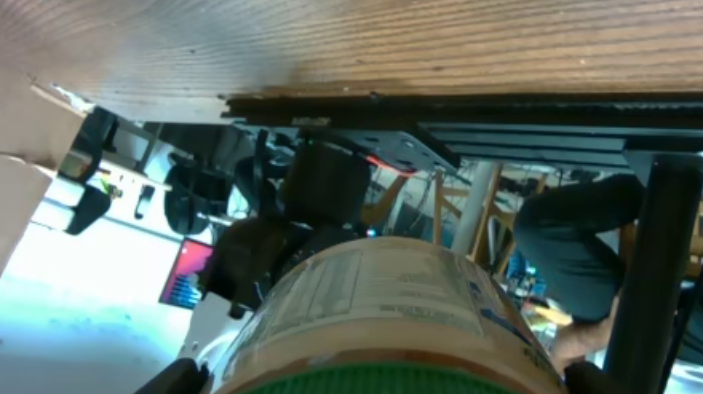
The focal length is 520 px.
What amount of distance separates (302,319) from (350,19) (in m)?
0.22

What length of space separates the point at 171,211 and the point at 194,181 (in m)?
0.37

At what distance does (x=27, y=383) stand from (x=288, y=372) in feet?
16.29

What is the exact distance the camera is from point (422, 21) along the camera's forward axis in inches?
9.87

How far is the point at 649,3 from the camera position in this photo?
0.585 ft

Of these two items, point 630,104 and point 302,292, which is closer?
point 302,292

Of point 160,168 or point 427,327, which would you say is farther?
point 160,168

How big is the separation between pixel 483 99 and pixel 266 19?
0.14 meters

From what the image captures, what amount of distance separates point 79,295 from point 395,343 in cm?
504.9

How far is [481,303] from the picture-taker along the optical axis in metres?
0.09

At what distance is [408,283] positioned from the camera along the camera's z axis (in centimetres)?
9.0

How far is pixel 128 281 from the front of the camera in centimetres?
492.6

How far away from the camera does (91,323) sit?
14.992ft

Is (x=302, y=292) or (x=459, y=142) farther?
(x=459, y=142)

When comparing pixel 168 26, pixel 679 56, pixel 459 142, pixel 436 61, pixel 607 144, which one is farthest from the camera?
pixel 168 26

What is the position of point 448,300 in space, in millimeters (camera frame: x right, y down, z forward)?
(16, 17, 86)

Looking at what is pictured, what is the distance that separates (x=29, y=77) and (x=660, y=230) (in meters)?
0.85

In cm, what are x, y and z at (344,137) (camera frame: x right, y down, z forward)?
(-0.4, -4.4, 39.0)

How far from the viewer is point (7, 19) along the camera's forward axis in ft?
1.75

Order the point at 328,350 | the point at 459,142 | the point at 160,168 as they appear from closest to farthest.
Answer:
the point at 328,350 → the point at 459,142 → the point at 160,168

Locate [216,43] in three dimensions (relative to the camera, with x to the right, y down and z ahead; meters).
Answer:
(-0.096, -0.110, 0.382)

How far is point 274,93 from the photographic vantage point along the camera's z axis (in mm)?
444

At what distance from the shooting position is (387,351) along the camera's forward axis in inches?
2.80
